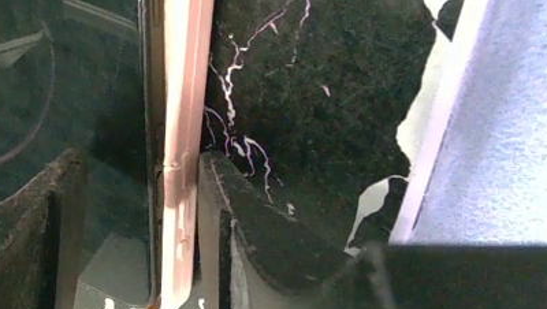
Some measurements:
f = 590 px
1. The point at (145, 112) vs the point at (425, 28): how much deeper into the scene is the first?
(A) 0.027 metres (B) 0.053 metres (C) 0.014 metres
(A)
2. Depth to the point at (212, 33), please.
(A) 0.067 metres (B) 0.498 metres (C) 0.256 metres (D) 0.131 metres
(D)
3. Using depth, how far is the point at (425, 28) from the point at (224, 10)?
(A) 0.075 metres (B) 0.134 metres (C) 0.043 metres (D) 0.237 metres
(C)
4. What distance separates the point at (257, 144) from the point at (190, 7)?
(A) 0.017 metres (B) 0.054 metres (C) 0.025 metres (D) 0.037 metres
(D)
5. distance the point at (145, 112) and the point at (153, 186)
0.022 metres.
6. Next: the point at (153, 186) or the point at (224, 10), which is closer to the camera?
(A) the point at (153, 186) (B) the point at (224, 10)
(B)
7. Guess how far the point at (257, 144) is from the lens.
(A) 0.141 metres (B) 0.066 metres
(A)
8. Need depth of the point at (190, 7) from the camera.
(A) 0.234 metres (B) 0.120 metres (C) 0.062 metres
(B)
